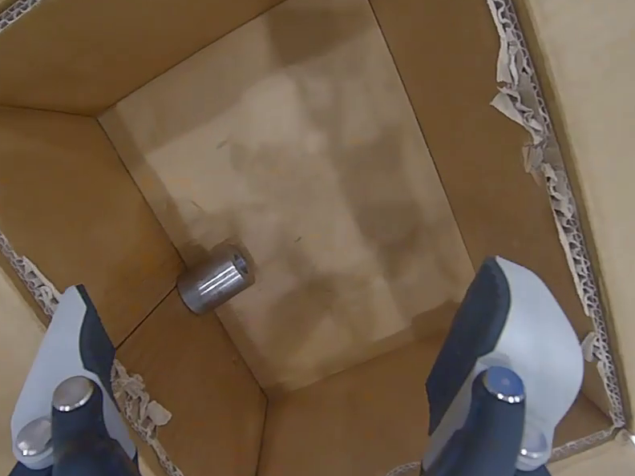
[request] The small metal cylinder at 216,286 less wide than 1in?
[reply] No.
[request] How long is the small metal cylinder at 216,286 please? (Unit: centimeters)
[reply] 6.4
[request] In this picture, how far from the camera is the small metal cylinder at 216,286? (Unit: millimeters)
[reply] 301
